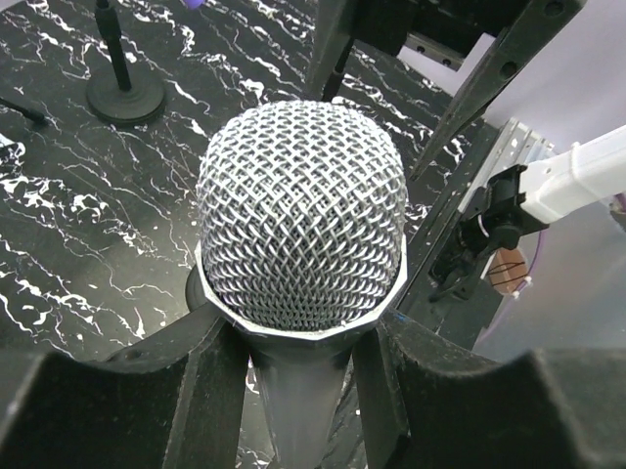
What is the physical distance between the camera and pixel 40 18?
0.582 m

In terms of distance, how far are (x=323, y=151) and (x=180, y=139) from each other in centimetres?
53.2

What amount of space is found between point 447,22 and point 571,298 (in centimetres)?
55.4

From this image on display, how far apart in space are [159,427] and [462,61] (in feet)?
0.923

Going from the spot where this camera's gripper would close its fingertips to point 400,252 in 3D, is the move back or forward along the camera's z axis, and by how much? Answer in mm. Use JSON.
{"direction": "back", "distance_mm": 55}

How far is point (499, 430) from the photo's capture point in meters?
0.037

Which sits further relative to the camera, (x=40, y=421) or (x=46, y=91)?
(x=46, y=91)

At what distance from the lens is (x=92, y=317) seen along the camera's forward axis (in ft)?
1.457

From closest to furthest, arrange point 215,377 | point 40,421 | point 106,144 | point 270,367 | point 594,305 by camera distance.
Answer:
point 40,421
point 215,377
point 270,367
point 106,144
point 594,305

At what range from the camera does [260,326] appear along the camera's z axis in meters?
0.090

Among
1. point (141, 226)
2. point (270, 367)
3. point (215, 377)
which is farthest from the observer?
point (141, 226)

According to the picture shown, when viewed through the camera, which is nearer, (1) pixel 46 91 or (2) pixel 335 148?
(2) pixel 335 148

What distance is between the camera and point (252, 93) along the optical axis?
0.618 m

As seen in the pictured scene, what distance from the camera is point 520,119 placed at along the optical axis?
71.7cm

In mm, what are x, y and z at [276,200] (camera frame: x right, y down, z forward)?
(-6, -7, 73)

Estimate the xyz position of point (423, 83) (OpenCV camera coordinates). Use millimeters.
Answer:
(220, -289, 714)

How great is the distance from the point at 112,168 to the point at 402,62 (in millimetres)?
546

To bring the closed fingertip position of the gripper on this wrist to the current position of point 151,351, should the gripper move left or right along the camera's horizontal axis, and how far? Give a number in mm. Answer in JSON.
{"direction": "left", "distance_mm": 29}

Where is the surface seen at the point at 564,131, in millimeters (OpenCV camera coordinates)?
(472, -194, 690)

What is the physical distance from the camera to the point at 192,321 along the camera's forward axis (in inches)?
3.74

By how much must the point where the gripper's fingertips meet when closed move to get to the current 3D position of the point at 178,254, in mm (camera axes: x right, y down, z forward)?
(-162, 4, 345)

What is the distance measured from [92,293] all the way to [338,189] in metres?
0.467

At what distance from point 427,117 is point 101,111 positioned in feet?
1.735

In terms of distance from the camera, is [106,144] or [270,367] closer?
[270,367]

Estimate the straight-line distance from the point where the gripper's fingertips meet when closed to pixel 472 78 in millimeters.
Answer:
158

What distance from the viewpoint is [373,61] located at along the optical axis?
707 mm

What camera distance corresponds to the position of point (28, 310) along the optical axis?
1.417ft
